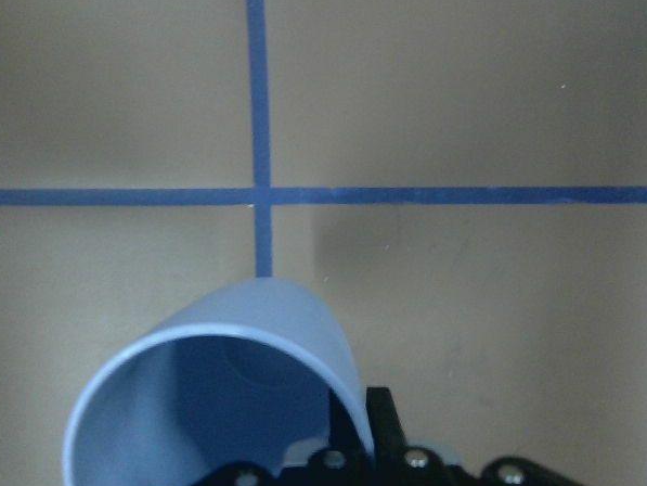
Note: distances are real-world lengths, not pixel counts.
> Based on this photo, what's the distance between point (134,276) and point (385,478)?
around 22.0cm
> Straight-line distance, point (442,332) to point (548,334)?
around 6.1cm
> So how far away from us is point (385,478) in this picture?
around 11.3cm
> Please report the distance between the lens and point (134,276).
around 29.2cm
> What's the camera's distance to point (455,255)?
around 28.2cm
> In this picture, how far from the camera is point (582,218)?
around 27.6cm
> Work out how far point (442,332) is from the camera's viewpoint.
around 29.0cm
